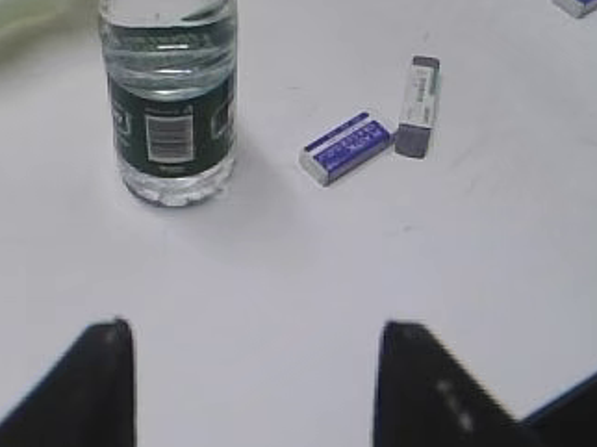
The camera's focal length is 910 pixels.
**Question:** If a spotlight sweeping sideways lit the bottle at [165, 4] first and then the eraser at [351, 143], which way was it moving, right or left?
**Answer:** right

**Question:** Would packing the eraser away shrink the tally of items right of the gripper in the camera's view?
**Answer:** yes

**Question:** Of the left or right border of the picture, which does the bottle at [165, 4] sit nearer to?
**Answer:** left

